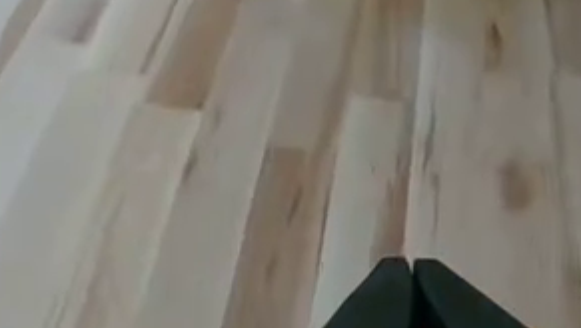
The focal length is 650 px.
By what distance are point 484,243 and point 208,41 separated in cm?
23.0

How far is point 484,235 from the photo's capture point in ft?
1.17

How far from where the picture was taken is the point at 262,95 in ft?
1.39

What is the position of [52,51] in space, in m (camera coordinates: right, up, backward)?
(-0.156, 0.075, -0.448)

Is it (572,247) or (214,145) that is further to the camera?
(214,145)

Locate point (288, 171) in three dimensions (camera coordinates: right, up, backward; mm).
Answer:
(0, -4, -387)

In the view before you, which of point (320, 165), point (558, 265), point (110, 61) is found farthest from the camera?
point (110, 61)

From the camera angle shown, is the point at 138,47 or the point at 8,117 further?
the point at 138,47

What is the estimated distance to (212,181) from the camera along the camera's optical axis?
0.38 meters

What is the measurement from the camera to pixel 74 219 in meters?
0.37

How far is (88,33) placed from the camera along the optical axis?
458 mm

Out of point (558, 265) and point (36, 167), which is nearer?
point (558, 265)

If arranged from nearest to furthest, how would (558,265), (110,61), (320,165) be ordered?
(558,265)
(320,165)
(110,61)

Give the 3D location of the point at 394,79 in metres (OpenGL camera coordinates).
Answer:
(0.070, 0.056, -0.429)

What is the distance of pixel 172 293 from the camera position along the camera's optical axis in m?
0.34

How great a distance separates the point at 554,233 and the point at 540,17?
0.18 m

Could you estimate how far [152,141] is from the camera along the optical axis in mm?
402

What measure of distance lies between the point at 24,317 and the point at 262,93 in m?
0.19

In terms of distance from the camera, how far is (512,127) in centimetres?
40.2

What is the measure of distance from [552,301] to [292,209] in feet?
0.50

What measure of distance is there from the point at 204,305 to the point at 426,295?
266mm

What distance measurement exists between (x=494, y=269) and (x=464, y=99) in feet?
0.41

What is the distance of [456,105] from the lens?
1.361 feet
